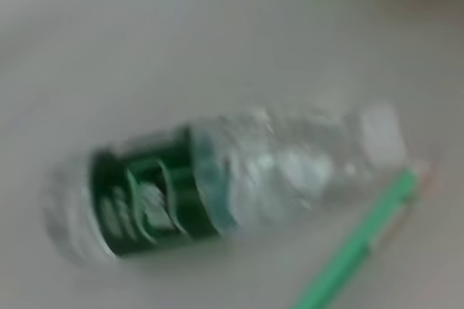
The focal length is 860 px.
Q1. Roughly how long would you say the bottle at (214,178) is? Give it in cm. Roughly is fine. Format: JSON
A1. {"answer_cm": 18}

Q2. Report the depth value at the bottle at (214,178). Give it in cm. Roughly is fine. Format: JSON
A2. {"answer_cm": 41}

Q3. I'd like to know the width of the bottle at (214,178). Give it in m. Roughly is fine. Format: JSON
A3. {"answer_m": 0.06}

